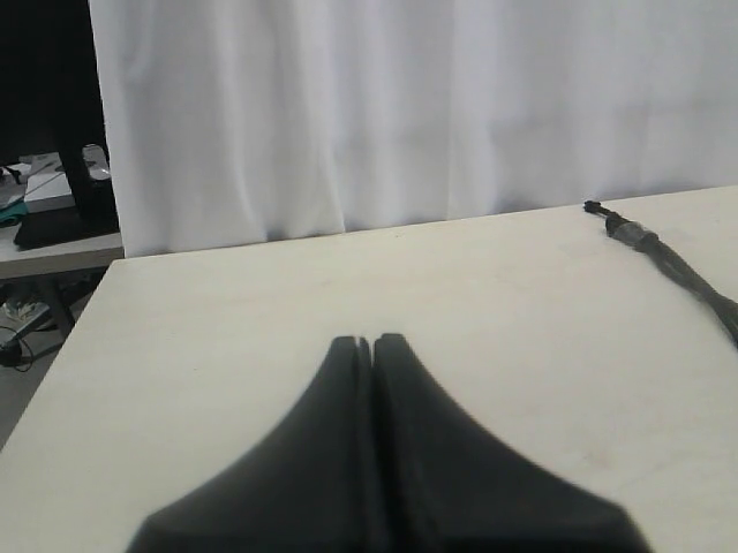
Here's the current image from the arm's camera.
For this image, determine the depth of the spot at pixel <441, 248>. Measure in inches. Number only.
25.9
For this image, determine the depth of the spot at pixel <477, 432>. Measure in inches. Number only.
3.1
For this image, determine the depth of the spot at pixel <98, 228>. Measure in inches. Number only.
31.4
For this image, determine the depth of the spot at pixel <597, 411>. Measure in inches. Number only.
15.9
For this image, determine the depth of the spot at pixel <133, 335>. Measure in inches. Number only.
21.3
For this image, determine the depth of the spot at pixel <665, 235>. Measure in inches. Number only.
25.4
